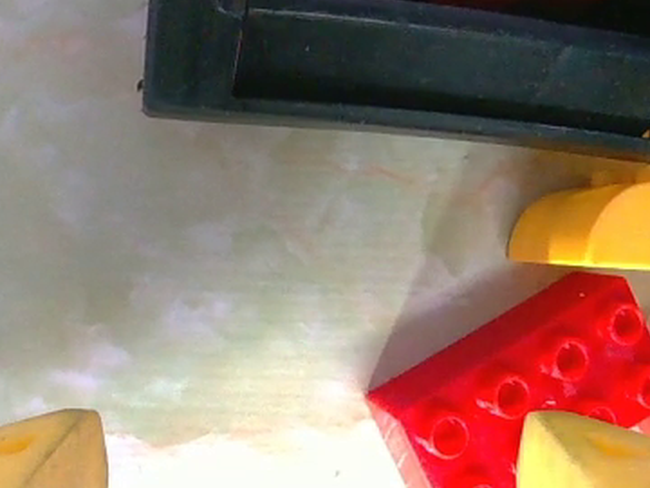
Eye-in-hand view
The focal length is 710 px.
Hey, is the long red lego at pixel (575, 351) within 2 inches of your fingertips right now? Return a boolean.
Answer: false
